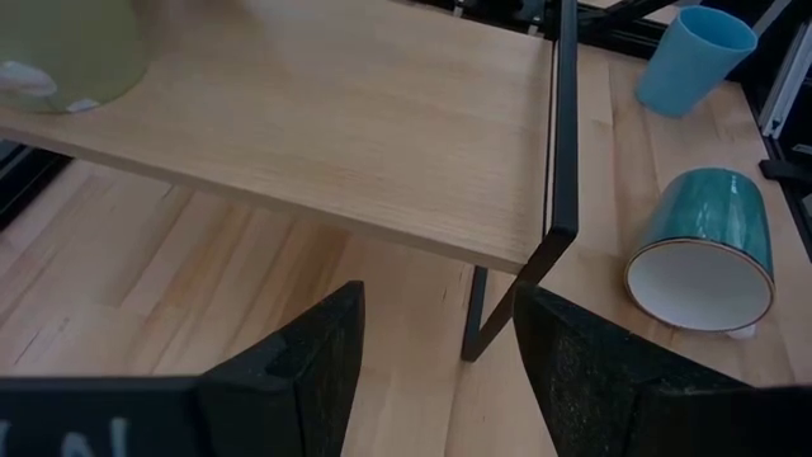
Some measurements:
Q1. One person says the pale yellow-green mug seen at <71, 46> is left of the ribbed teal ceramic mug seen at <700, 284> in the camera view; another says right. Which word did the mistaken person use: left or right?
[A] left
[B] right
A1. [B] right

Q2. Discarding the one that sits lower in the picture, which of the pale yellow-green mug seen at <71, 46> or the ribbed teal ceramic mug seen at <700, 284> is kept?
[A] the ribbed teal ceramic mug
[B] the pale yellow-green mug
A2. [B] the pale yellow-green mug

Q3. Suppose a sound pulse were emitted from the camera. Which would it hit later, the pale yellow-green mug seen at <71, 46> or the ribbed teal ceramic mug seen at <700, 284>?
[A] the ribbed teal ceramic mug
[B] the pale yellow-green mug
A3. [A] the ribbed teal ceramic mug

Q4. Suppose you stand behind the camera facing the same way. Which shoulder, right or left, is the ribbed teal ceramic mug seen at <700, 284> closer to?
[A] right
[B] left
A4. [A] right

